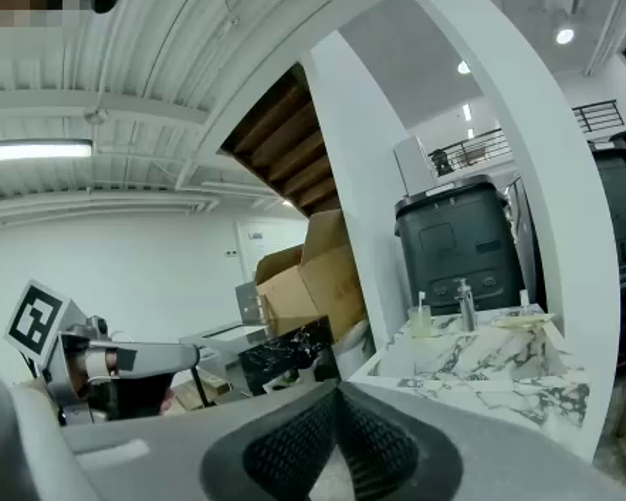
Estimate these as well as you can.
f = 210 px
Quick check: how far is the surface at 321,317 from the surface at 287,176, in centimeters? 212.9 cm
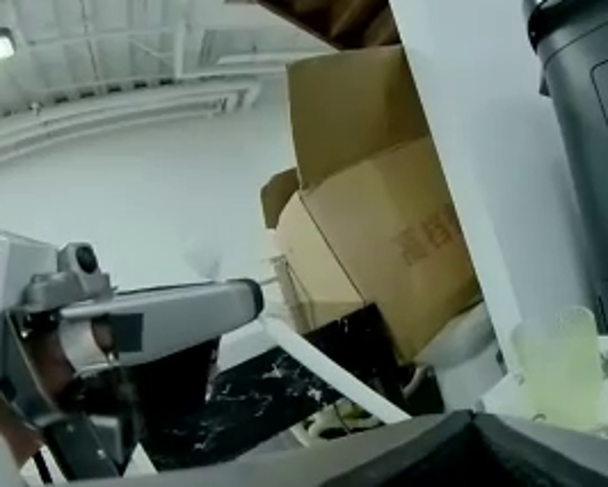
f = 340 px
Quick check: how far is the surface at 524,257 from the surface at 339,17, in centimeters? 213.0 cm
